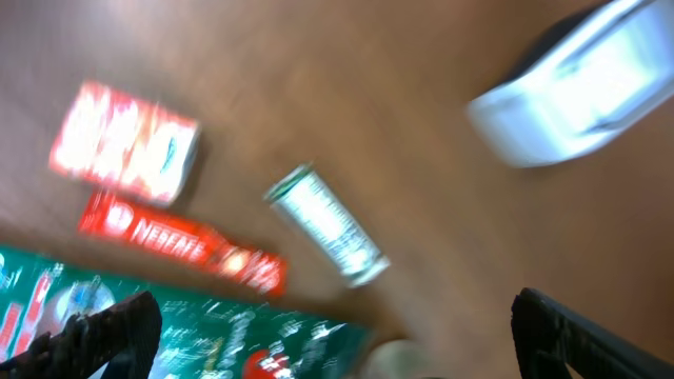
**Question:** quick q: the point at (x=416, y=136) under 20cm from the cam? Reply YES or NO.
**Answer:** NO

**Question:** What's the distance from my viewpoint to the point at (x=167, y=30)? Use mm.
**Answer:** 239mm

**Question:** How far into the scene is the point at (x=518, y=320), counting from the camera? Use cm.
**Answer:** 8.8cm

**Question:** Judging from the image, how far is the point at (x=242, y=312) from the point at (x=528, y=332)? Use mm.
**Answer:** 214mm

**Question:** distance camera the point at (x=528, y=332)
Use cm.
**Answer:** 8.4cm

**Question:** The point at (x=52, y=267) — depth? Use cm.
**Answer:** 21.6cm

